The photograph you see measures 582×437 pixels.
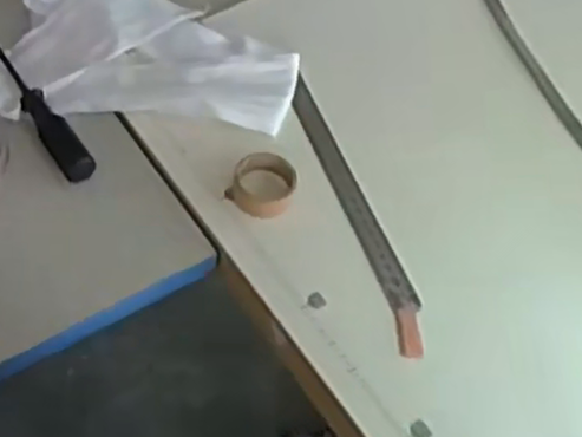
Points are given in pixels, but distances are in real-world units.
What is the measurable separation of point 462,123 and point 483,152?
29mm

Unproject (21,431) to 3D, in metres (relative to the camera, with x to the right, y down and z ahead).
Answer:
(-0.381, 0.306, 1.171)

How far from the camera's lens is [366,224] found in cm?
63.3

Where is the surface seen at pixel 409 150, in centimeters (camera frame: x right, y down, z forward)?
(8.3, -5.3, 67.1)

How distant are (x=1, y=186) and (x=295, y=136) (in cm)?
22.9

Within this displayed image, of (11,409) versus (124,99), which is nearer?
(124,99)

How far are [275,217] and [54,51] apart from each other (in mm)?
235

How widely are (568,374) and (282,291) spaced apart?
0.177 meters

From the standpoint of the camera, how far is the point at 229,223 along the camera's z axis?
24.14 inches

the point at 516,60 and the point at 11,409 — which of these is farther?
the point at 11,409

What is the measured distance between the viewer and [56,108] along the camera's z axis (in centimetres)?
64.0

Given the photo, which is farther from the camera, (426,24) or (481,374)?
(426,24)

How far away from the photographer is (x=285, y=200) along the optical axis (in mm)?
628

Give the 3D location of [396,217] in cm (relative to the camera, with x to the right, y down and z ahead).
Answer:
(6.9, -0.2, 63.8)

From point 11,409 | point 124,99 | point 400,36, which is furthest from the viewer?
point 11,409

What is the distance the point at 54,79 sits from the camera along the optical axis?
0.652 m

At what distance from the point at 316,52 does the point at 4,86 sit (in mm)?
260

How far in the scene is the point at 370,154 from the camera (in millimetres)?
666

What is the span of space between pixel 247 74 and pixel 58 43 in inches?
6.41

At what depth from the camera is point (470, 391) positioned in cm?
58.1

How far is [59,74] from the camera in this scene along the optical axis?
0.658 m

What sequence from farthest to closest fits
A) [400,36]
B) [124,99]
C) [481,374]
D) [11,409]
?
[11,409] → [400,36] → [124,99] → [481,374]

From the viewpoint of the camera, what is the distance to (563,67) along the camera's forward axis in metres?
0.741
